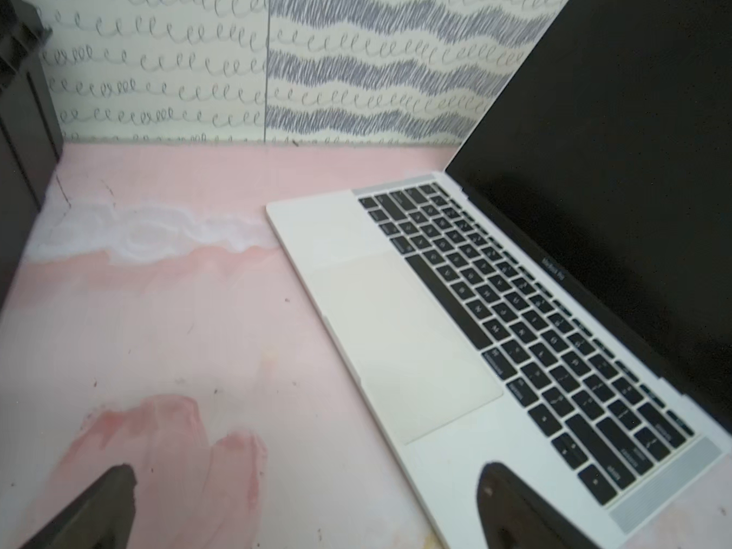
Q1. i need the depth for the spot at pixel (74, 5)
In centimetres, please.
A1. 30.0 cm

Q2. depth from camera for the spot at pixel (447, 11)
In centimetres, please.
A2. 39.4 cm

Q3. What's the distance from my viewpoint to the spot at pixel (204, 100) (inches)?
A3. 15.6 in

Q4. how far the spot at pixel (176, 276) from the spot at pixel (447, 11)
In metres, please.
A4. 0.365 m

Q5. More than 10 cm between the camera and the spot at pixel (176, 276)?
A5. yes

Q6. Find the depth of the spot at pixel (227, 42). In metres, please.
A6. 0.367 m

